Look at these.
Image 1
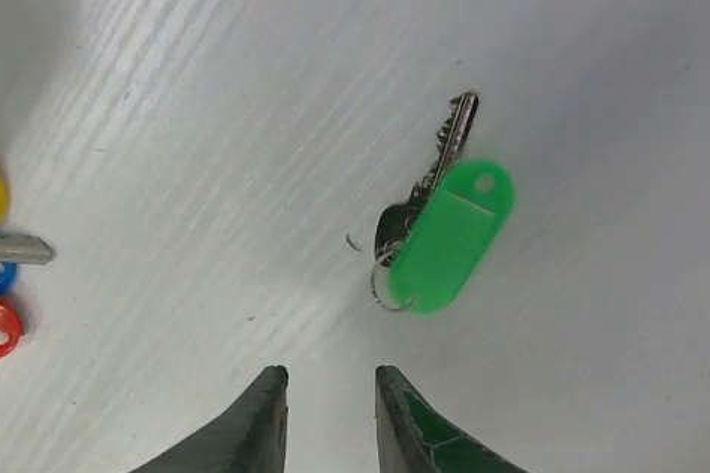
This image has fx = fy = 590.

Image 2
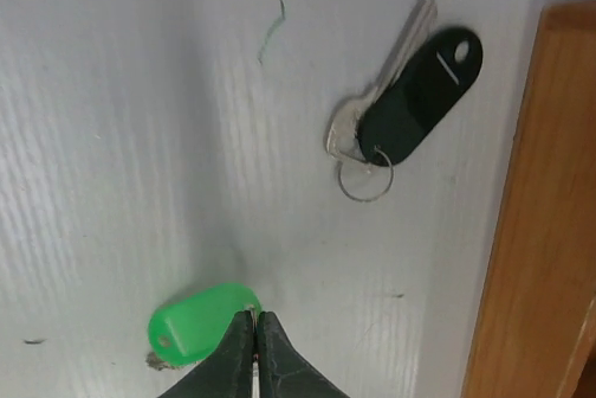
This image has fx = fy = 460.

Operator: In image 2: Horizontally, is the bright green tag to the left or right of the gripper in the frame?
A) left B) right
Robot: A) left
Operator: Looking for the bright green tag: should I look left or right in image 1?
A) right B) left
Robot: A) right
